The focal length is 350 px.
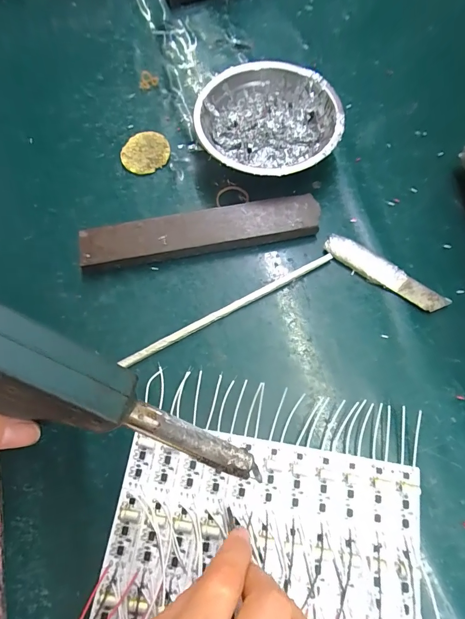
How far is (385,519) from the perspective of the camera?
0.230 meters

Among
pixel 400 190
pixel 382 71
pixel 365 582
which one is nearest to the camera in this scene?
pixel 365 582

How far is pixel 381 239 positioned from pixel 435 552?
0.228 m

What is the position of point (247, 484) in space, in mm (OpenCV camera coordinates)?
(10, 119, 239)

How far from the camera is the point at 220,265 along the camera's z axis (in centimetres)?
30.0

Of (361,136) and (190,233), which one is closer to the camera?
(190,233)

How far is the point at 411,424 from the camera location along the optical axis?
0.819 ft

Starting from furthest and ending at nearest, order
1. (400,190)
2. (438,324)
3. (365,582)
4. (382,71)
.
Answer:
(382,71), (400,190), (438,324), (365,582)

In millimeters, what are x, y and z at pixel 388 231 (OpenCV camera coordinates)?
(134, -67, 303)

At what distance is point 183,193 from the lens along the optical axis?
32.2cm

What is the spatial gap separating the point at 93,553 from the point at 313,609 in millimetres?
140

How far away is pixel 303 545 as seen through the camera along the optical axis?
22.6 cm

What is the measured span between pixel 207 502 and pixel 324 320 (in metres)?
0.157

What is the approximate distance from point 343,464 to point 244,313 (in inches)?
5.12

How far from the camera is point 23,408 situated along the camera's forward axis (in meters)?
0.163

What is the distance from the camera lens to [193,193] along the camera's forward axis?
1.052ft

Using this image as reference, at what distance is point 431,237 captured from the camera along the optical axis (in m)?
0.298

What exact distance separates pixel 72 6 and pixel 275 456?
1.799 feet

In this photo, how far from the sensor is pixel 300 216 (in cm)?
29.4

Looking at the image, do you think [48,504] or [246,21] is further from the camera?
[246,21]

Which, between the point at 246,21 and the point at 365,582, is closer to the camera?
the point at 365,582

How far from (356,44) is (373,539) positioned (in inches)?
17.93

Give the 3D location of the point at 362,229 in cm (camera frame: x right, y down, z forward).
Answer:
(11.2, -6.9, 30.4)
